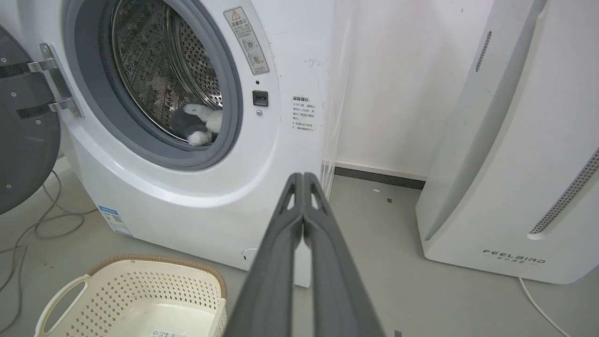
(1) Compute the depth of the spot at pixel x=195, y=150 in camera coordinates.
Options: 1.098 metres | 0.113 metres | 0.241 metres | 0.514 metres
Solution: 0.514 metres
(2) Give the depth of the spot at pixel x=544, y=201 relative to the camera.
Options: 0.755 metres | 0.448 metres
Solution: 0.448 metres
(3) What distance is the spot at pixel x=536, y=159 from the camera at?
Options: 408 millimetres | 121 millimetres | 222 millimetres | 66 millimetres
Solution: 408 millimetres
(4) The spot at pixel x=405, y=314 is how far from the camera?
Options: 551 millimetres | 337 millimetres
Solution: 551 millimetres
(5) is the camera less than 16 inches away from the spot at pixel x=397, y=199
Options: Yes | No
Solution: No
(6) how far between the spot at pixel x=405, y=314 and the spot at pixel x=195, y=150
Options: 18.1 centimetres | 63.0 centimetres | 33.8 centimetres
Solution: 63.0 centimetres
